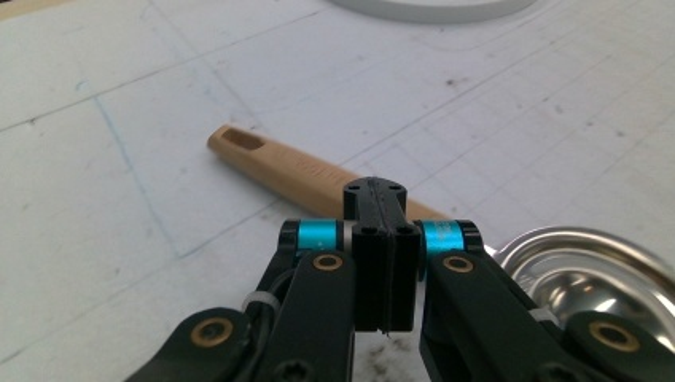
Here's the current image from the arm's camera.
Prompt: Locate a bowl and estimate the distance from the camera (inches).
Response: (x=588, y=279), 5 inches

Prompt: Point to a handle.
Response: (x=295, y=167)

